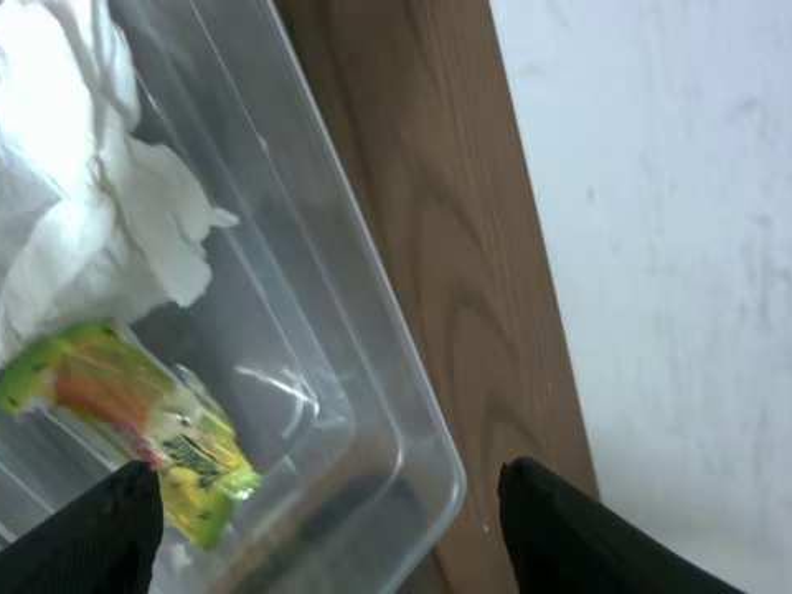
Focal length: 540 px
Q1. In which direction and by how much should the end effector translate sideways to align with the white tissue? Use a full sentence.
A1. The lateral offset of the white tissue from the gripper fingertips is 0.097 meters left.

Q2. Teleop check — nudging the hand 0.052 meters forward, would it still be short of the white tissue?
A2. Yep.

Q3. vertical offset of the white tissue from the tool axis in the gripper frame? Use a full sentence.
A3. Relative to where the jaws point in the wrist view, the white tissue is 0.014 meters up.

